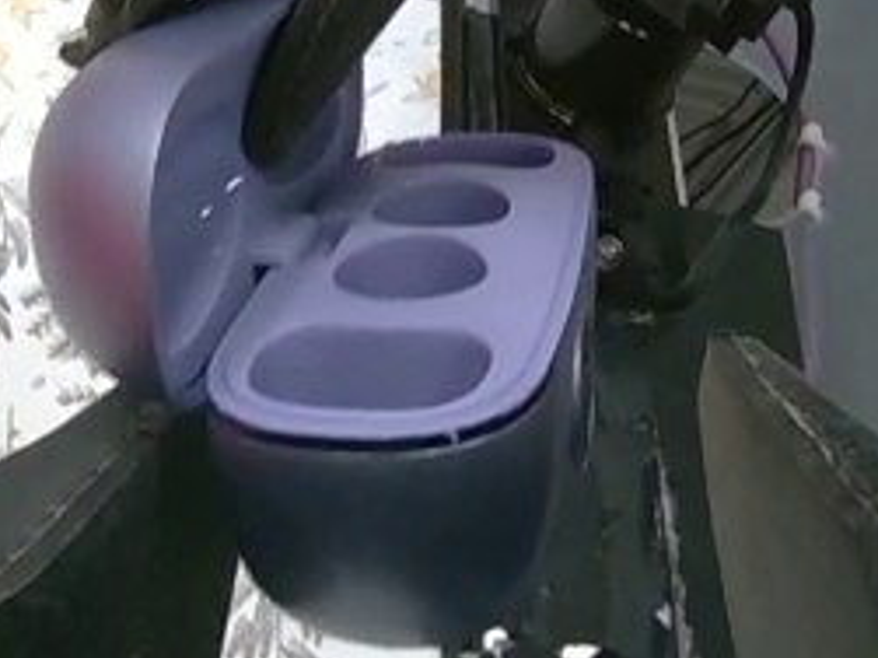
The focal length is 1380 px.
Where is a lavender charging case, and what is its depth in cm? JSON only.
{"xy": [372, 320], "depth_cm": 10.9}
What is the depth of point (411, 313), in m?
0.110
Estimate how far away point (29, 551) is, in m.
0.084
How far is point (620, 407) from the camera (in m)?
0.462
